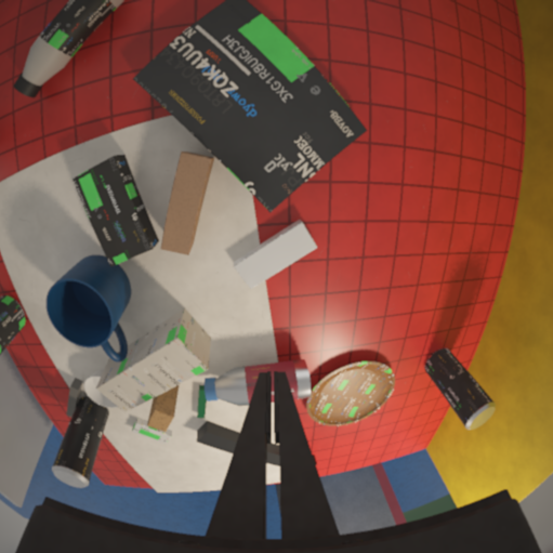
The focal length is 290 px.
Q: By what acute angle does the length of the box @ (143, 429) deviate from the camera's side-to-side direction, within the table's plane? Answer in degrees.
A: 36°
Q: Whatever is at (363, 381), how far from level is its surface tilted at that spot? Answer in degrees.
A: 0°
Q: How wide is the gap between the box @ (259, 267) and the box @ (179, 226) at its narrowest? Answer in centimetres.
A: 4.5 cm
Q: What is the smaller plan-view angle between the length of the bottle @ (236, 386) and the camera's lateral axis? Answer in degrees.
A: 2°
